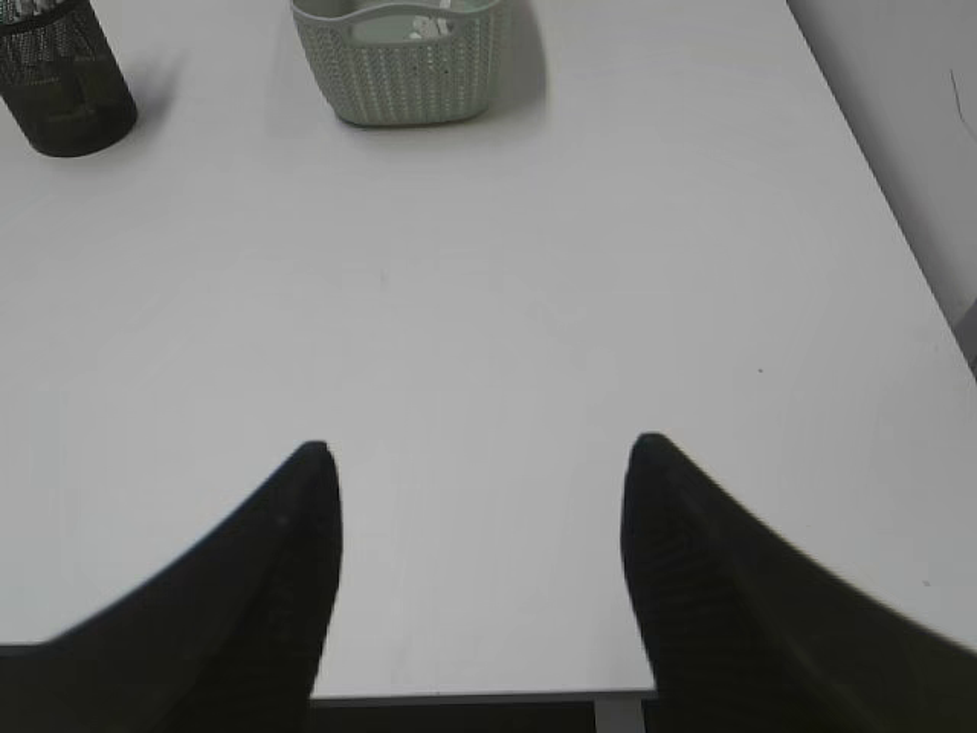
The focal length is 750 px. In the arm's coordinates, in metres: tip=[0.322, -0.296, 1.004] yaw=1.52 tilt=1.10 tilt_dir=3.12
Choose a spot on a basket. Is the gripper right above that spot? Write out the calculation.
Basket: pixel (406, 71)
Going straight down, the gripper lands: below the picture
Offset right in the picture ≈ -0.051 m
Offset up in the picture ≈ 0.390 m
Picture right, in the arm's axes = (cos(yaw), sin(yaw)) = (cos(1.52), sin(1.52)) = (0.051, 0.999)
Picture up, in the arm's axes = (-sin(yaw), cos(yaw)) = (-0.999, 0.051)
Move = offset right * picture right + offset up * picture up = -0.051 * (0.051, 0.999) + 0.390 * (-0.999, 0.051) = (-0.392, -0.031) m
Target = tip + move = (0.322, -0.296) + (-0.392, -0.031) = (-0.070, -0.327) m
Distance to move = sqrt((-0.392)^2 + (-0.031)^2) = 0.393 m
Lined up (within 0.02 m)? 0.393 >= 0.02, so no
